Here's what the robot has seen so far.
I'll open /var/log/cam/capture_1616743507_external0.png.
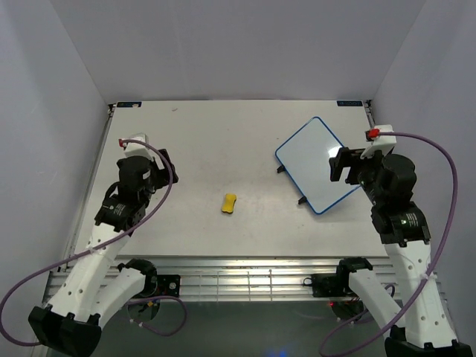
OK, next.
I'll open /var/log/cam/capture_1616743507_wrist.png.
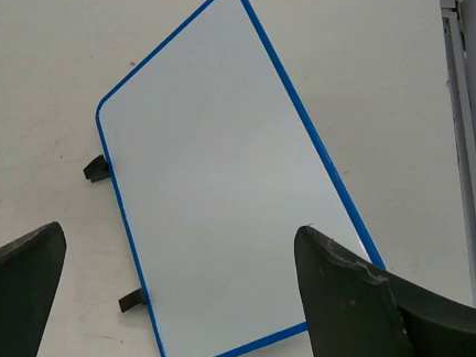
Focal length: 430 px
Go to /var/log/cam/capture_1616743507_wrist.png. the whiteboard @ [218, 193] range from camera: 369 mm
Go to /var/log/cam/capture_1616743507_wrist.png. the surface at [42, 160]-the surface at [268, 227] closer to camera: the surface at [268, 227]
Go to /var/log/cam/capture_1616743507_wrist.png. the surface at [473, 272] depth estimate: 453 mm
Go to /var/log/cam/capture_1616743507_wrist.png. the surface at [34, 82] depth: 515 mm
